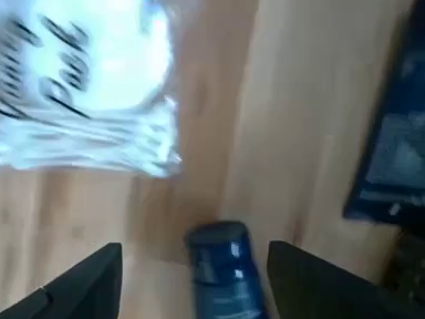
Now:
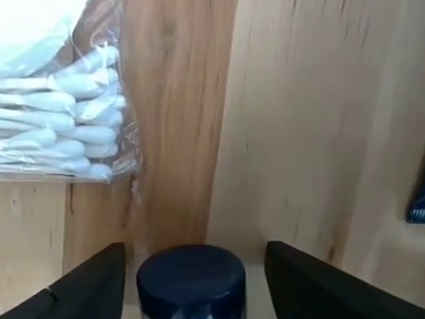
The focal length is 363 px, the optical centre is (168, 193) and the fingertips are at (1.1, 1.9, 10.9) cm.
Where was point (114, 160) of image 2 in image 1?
[166, 165]
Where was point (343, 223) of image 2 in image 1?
[303, 216]
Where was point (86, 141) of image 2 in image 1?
[153, 153]
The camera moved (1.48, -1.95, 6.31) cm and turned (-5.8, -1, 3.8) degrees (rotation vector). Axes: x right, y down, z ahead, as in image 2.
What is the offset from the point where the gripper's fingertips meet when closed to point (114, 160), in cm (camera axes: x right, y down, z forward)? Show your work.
Match in image 1: (166, 165)
Lens distortion: small
Corrected for the turn = (166, 165) rotated by (5.8, 1, -3.8) degrees = (169, 128)
Shift in x = 169 - 114 = 55 px
Pixels from centre = 169 - 168 = 1 px
Depth = (focal length * move right - pixels from centre * move ahead) / shift = (363 * 1.48 - 1 * 6.31) / 55 = (537.24 - 6.31) / 55 = 530.93 / 55 = 9.7 cm
Right of the camera = (x - centre x) * depth / focal length = (114 - 168) * 9.7 / 363 = -1.4 cm
Down from the camera = (y - centre y) * depth / focal length = (160 - 193) * 9.7 / 363 = -0.9 cm
Offset = (right, down, depth) - fingertips = (-1.4, -0.9, 9.7) - (1.1, 1.9, 10.9) = (-2.5, -2.8, -1.2) cm
Would the fingertips close on that exact spot? no
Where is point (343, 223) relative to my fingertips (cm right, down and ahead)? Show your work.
Match in image 1: (303, 216)
Lens distortion: small
Corrected for the turn = (303, 216) rotated by (5.8, 1, -3.8) degrees = (310, 170)
Shift in y = 170 - 223 = -53 px
Pixels from centre = 170 - 193 = -23 px
Depth = (focal length * move down - pixels from centre * move ahead) / shift = (363 * (-1.95) - (-23) * 6.31) / (-53) = (-707.85 - (-145.13)) / (-53) = -562.72 / (-53) = 10.6 cm
Right of the camera = (x - centre x) * depth / focal length = (343 - 168) * 10.6 / 363 = 5.1 cm
Down from the camera = (y - centre y) * depth / focal length = (223 - 193) * 10.6 / 363 = 0.9 cm
Offset = (right, down, depth) - fingertips = (5.1, 0.9, 10.6) - (1.1, 1.9, 10.9) = (4.0, -1.0, -0.3) cm
Would the fingertips close on that exact spot? maybe
